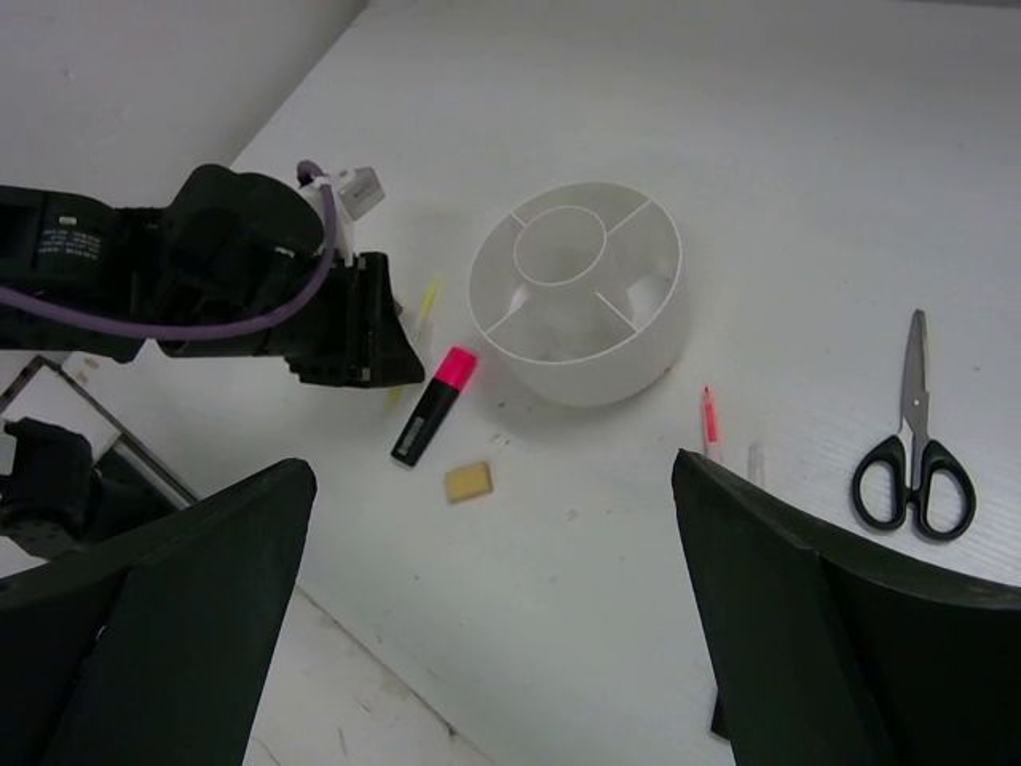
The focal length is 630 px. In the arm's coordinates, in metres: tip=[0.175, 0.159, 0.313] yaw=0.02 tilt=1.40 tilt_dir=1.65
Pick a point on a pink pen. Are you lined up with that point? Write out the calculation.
Pink pen: at (710, 430)
Where the gripper would land, going straight down: (664, 639)
Gap right in the image ≈ 0.050 m
Gap up in the image ≈ 0.131 m
Image right, in the arm's axes = (cos(yaw), sin(yaw)) = (cos(0.02), sin(0.02)) = (1.000, 0.020)
Image up, in the arm's axes = (-sin(yaw), cos(yaw)) = (-0.020, 1.000)
Move = gap right · image right + gap up · image up = 0.050 · (1.000, 0.020) + 0.131 · (-0.020, 1.000) = (0.047, 0.132) m
New position = tip + move = (0.175, 0.159) + (0.047, 0.132) = (0.222, 0.291) m
Distance to move = √(0.047² + 0.132²) = 0.140 m
Lined up (within 0.02 m)? 0.140 ≥ 0.02, so no
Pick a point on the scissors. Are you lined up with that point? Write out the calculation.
Scissors: at (930, 458)
Where the gripper would land, going straight down: (664, 639)
Gap right in the image ≈ 0.173 m
Gap up in the image ≈ 0.091 m
Image right, in the arm's axes = (cos(yaw), sin(yaw)) = (cos(0.02), sin(0.02)) = (1.000, 0.020)
Image up, in the arm's axes = (-sin(yaw), cos(yaw)) = (-0.020, 1.000)
Move = gap right · image right + gap up · image up = 0.173 · (1.000, 0.020) + 0.091 · (-0.020, 1.000) = (0.171, 0.094) m
New position = tip + move = (0.175, 0.159) + (0.171, 0.094) = (0.346, 0.253) m
Distance to move = √(0.171² + 0.094²) = 0.195 m
Lined up (within 0.02 m)? 0.195 ≥ 0.02, so no
